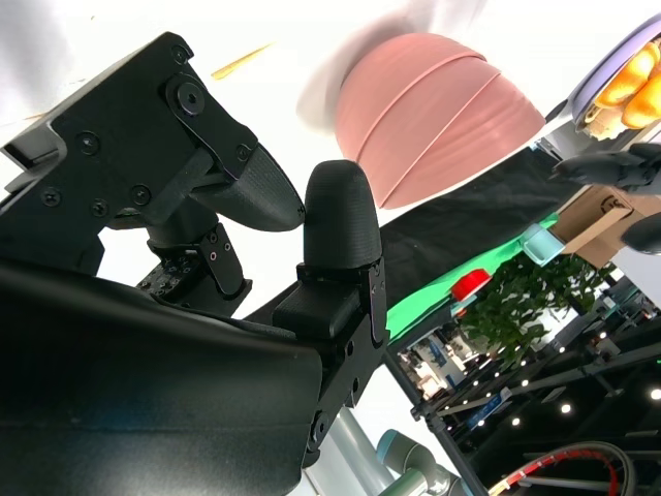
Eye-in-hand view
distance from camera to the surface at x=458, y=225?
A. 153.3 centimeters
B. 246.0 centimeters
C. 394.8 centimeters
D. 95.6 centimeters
D. 95.6 centimeters
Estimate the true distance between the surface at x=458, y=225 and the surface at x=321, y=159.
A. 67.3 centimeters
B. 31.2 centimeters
A. 67.3 centimeters
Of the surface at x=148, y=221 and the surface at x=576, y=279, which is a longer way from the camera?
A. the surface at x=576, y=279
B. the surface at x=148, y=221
A. the surface at x=576, y=279
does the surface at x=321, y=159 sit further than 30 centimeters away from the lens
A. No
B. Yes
B. Yes
